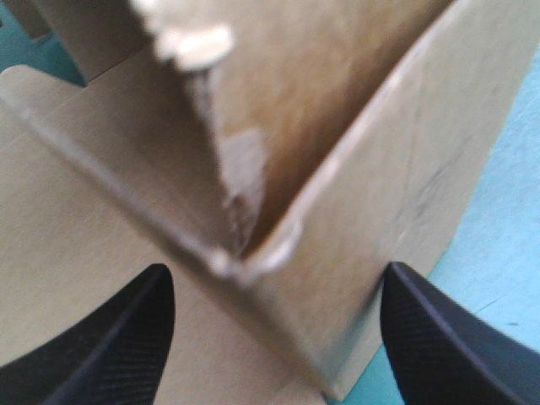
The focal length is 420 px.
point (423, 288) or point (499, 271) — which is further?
point (499, 271)

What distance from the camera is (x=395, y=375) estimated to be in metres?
0.111

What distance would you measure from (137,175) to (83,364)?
21.9cm

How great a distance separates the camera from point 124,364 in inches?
3.42

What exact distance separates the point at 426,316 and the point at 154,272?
67 mm

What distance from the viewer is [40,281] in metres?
0.259

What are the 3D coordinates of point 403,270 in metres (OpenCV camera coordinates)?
(0.035, 0.023, 0.110)

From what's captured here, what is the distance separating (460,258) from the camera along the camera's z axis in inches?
8.68

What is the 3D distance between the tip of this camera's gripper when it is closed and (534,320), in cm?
15.1

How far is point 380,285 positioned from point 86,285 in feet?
0.640

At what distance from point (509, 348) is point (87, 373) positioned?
7.4cm

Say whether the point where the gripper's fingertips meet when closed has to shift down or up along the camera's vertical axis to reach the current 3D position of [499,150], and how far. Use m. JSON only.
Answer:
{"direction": "up", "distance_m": 0.051}

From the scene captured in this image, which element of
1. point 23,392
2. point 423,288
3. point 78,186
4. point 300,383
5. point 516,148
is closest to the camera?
point 23,392

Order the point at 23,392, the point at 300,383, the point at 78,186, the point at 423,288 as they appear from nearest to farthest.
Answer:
the point at 23,392
the point at 423,288
the point at 300,383
the point at 78,186

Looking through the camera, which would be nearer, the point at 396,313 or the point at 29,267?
the point at 396,313

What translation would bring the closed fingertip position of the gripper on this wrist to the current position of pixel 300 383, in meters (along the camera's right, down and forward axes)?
(0.014, 0.064, 0.079)

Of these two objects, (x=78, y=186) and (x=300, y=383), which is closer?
(x=300, y=383)

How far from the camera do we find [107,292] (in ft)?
0.808

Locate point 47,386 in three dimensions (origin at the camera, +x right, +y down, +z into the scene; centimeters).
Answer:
(-3.4, 3.1, 6.4)

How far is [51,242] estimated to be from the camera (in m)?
0.272

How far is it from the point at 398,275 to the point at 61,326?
212 mm

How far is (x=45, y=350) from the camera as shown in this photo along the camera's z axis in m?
0.077

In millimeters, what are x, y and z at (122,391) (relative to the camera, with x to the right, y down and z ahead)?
(-30, 42, 86)

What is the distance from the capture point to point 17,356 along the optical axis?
0.239 meters

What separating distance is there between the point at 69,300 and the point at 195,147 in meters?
0.121

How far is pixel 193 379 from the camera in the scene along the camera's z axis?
21.0 centimetres

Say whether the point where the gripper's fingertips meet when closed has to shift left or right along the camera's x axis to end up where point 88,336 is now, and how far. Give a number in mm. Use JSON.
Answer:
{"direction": "left", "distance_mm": 36}
